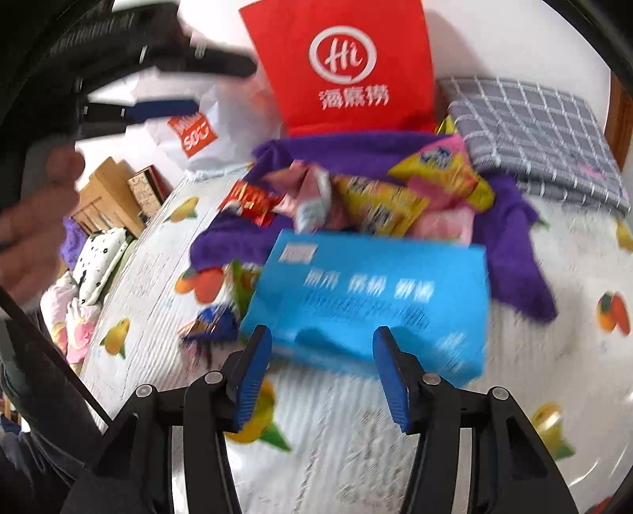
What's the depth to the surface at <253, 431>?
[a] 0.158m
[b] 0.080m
[a]
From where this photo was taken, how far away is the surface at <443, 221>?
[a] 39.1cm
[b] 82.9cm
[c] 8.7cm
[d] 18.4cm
[d]
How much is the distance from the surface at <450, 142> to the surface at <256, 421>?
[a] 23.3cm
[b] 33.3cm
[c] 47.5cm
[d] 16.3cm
[b]
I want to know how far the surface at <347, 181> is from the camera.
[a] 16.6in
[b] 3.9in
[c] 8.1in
[c]
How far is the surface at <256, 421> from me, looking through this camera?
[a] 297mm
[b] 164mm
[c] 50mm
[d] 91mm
[b]
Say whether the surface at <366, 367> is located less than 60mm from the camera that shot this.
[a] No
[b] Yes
[a]
